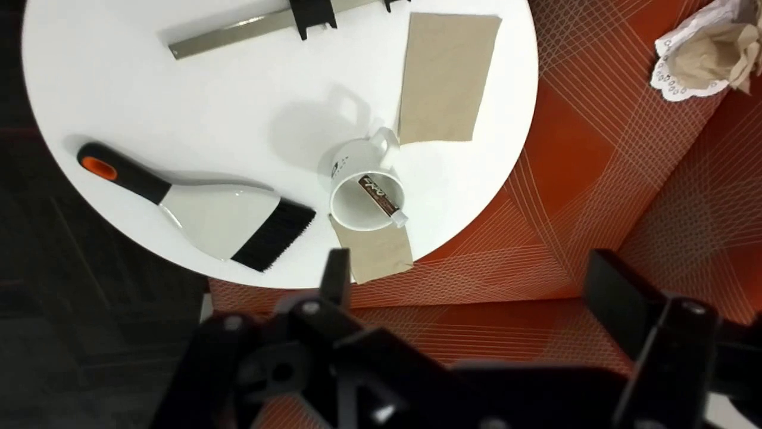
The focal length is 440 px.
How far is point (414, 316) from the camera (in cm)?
128.4
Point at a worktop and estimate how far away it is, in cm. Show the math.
Pixel: (220, 113)
Edges: (46, 144), (523, 144)
Span in the image = 523 - 46 = 477 px
Actual span ≈ 60.5 cm
Distance from the camera = focal length · actual span / span in the image = 440 · 60.5 / 477 = 55.8 cm
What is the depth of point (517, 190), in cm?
108.7
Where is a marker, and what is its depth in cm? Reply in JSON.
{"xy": [379, 195], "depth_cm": 54.7}
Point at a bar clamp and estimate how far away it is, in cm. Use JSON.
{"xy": [271, 24], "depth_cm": 45.6}
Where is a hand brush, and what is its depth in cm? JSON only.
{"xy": [220, 214], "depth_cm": 58.9}
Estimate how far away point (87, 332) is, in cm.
156.4
